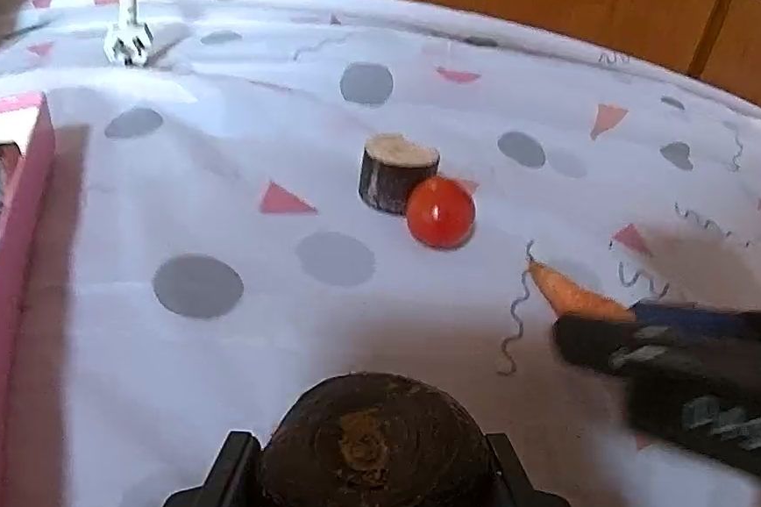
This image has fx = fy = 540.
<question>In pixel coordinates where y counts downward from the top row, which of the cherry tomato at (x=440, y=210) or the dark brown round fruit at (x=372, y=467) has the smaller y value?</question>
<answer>The cherry tomato.</answer>
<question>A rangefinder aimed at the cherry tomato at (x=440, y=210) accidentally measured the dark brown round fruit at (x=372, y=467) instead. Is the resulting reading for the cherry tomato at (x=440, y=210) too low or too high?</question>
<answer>Too low.</answer>
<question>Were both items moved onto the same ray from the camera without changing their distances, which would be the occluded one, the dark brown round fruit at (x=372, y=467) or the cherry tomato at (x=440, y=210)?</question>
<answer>The cherry tomato.</answer>
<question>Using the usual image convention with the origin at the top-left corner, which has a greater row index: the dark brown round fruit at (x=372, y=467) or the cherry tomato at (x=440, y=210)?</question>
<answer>The dark brown round fruit.</answer>
